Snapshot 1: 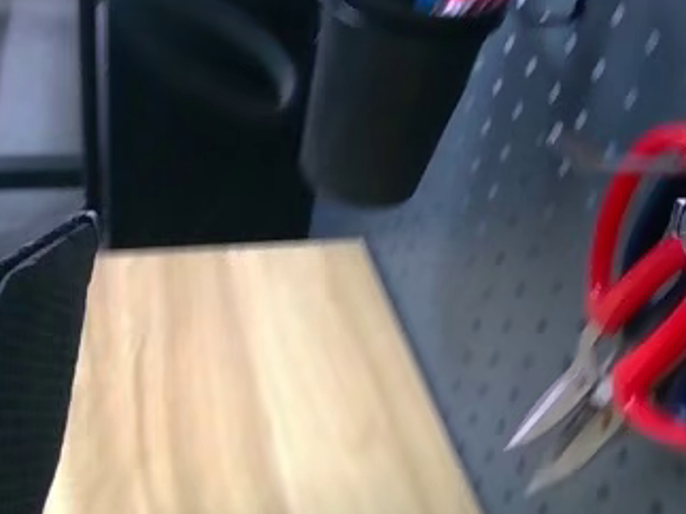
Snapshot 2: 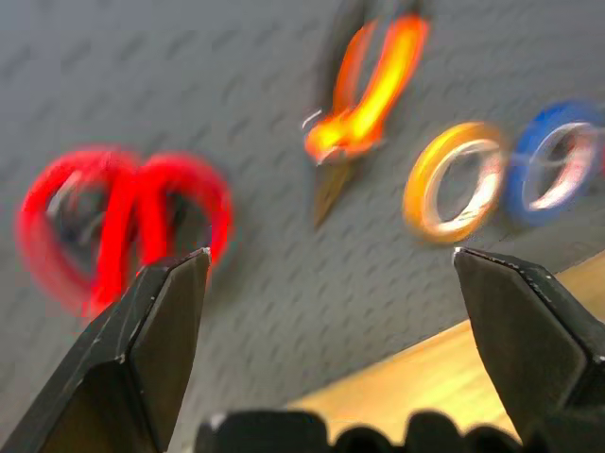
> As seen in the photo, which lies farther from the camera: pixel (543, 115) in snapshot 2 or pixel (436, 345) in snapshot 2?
Pixel (436, 345) in snapshot 2.
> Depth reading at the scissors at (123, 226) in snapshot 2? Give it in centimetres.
~18.1 centimeters.
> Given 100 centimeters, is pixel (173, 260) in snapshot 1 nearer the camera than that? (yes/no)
Yes.
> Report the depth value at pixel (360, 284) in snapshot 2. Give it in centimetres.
~32.2 centimeters.
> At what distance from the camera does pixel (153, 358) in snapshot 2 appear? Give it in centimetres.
~6.8 centimeters.
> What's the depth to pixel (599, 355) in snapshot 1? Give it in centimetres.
~32.7 centimeters.
